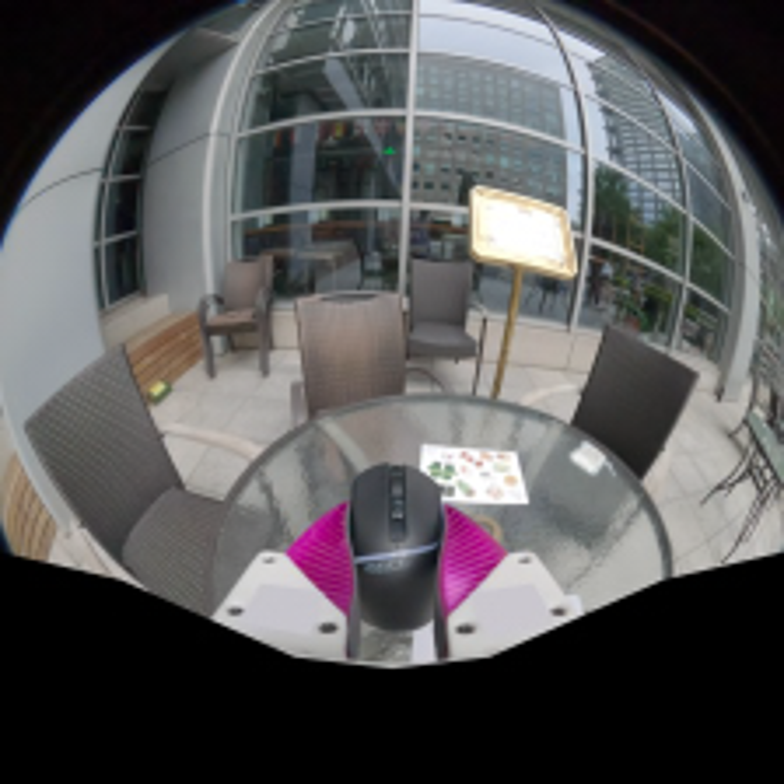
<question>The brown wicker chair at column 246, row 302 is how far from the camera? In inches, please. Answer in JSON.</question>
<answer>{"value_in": 105.2}</answer>
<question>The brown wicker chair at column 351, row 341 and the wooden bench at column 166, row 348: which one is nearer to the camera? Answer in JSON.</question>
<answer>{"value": "brown wicker chair"}</answer>
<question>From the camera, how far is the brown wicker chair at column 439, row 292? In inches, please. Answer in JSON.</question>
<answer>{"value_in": 96.7}</answer>
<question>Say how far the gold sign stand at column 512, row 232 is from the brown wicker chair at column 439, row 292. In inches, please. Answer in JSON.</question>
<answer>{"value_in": 59.6}</answer>
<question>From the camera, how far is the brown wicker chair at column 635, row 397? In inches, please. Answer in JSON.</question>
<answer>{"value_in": 38.5}</answer>
